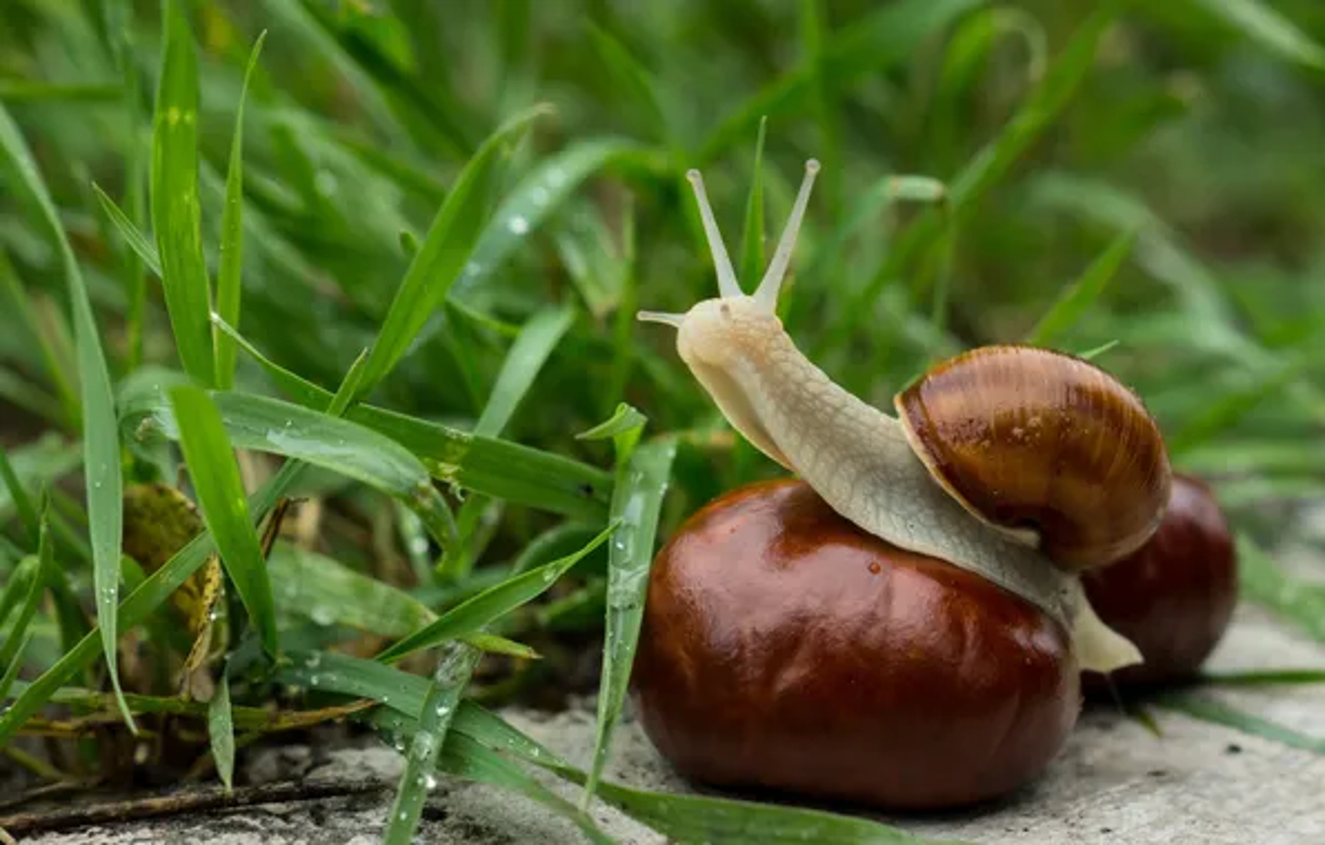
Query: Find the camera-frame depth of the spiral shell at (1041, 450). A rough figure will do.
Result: Close to 7 inches.
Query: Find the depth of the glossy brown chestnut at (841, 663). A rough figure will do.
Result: Close to 6 inches.
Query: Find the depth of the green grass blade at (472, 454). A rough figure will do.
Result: Close to 7 inches.
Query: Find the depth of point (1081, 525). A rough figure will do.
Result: Close to 7 inches.
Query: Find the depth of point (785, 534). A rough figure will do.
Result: Close to 7 inches.
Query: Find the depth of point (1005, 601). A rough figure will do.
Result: Close to 7 inches.
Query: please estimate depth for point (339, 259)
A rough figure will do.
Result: 8 inches.
